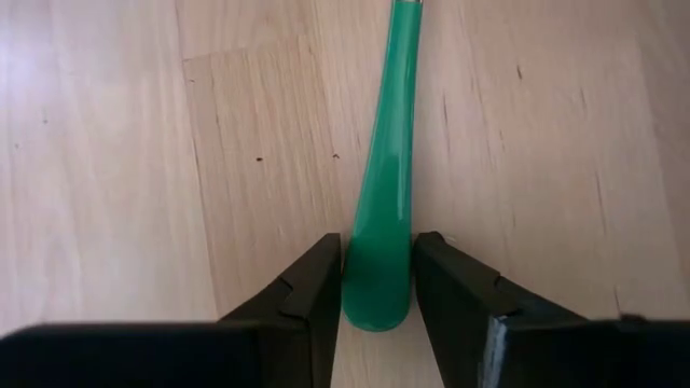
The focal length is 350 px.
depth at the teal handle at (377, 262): 0.102 m
